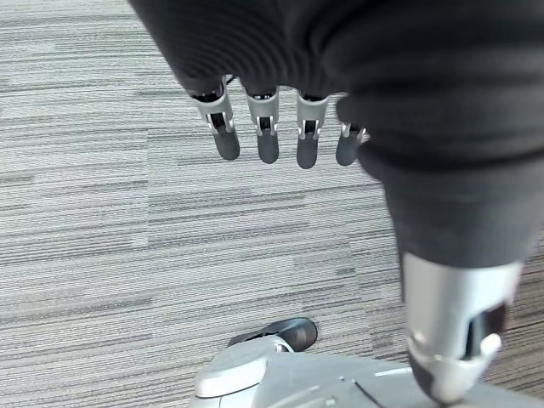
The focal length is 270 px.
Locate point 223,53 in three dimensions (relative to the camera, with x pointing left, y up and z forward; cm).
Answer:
(1.6, 4.8, 7.6)

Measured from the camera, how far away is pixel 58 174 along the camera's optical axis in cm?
53.8

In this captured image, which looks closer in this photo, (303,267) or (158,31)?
(158,31)

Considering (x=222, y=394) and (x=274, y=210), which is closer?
(x=222, y=394)

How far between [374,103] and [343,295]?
523 millimetres

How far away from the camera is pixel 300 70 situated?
77 millimetres

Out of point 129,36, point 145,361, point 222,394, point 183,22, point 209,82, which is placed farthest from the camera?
point 129,36

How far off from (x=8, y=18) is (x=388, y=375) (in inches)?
40.51

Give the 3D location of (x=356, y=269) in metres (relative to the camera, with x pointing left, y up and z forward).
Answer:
(-0.165, -0.105, 0.555)

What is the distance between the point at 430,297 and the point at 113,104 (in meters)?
0.720

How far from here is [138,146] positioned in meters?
0.576

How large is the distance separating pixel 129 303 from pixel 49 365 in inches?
6.12

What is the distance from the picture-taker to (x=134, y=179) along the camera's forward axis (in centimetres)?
55.4

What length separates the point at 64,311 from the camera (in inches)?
18.76

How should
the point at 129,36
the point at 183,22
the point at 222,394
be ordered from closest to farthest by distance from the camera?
the point at 183,22, the point at 222,394, the point at 129,36

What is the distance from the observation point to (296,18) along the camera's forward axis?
2.33 inches

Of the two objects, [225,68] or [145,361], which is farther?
[145,361]

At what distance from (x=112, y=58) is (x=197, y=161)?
1.098 feet

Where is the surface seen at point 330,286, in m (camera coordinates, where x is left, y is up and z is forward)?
(-0.106, -0.135, 0.536)

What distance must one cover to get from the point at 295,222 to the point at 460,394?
0.488 m

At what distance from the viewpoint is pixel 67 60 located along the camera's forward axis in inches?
24.04

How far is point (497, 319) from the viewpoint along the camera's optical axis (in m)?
0.068

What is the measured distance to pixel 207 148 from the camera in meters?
0.597
